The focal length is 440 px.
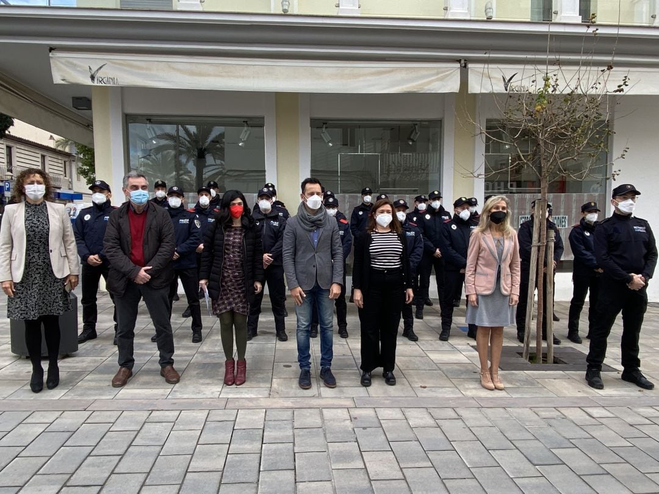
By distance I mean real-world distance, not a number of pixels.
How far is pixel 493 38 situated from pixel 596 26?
5.64 ft

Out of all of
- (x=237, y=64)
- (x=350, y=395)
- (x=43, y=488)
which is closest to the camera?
(x=43, y=488)

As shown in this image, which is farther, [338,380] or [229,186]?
[229,186]

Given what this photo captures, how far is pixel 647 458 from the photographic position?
3248mm

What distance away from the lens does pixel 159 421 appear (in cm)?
371

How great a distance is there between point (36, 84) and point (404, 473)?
10566 millimetres

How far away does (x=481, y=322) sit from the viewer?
178 inches

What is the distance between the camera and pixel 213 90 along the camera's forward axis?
8.87 metres

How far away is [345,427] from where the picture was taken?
144 inches

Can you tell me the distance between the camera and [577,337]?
21.1 feet

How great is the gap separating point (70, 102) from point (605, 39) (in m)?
11.6

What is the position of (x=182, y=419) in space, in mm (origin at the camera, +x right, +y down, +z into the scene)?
(-1249, 1466, 3748)

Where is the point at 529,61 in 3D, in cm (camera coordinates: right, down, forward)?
(356, -330, 786)

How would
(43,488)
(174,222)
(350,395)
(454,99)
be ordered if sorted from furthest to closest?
(454,99), (174,222), (350,395), (43,488)

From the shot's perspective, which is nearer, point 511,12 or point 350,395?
point 350,395

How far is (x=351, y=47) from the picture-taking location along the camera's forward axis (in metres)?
7.70

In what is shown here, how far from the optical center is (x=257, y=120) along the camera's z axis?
919cm

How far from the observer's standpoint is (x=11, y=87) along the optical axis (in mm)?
9141

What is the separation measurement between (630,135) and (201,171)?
8936 mm

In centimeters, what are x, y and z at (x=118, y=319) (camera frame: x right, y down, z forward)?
(-217, 75, 454)

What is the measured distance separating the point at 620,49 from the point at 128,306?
9100mm

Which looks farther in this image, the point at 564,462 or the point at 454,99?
the point at 454,99

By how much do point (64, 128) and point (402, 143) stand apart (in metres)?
9.34
